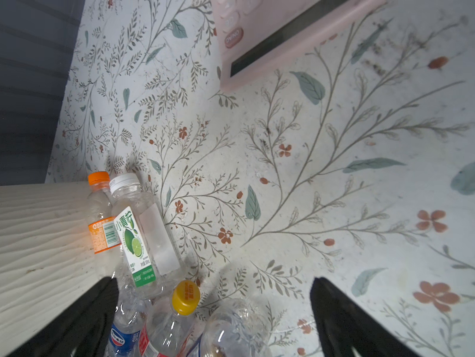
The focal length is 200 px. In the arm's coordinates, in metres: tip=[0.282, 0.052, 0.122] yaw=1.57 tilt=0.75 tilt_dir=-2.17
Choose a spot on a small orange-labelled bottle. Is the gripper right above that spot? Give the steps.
Small orange-labelled bottle: pixel (100, 228)
Where the gripper would land: (286, 225)
Gap right in the picture: about -0.245 m
Gap up in the picture: about -0.036 m
Picture right, in the arm's axes = (cos(yaw), sin(yaw)) = (cos(1.57), sin(1.57)) = (0.001, 1.000)
Picture up, in the arm's axes = (-sin(yaw), cos(yaw)) = (-1.000, 0.001)
Move = gap right * picture right + gap up * picture up = -0.245 * (0.001, 1.000) + (-0.036) * (-1.000, 0.001) = (0.036, -0.245) m
New position = tip + move = (0.282, 0.052) + (0.036, -0.245) = (0.318, -0.193) m
Distance to move = sqrt(0.036^2 + (-0.245)^2) = 0.248 m
Lined up (within 0.02 m)? 0.248 >= 0.02, so no
